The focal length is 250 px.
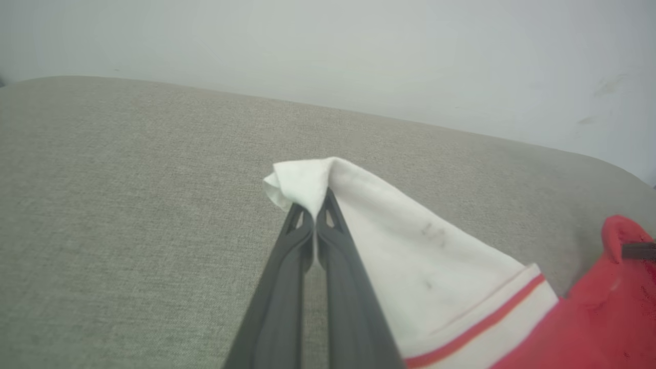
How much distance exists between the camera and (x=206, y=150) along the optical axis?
0.246 meters

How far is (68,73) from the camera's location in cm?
52.1

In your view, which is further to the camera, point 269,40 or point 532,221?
point 269,40

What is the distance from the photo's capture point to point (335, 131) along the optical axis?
32.5 centimetres

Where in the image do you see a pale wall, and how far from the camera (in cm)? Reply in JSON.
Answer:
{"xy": [328, 51], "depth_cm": 50.7}

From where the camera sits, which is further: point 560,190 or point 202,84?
point 202,84

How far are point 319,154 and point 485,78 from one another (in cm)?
49.5

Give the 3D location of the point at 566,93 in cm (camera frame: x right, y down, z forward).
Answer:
(57.3, -19.2, 58.2)

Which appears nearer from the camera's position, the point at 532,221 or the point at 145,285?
the point at 145,285

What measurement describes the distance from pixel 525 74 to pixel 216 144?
0.657 m

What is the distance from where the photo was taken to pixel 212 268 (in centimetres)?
15.8

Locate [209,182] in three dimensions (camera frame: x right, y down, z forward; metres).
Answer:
(-0.100, 0.008, 0.214)

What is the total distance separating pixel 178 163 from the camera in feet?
0.739

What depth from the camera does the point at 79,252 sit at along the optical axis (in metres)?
0.150

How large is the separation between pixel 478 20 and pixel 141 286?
2.092ft

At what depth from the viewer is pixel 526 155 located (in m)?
0.382

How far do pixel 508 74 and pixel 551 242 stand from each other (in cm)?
46.5

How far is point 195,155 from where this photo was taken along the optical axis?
0.238 meters
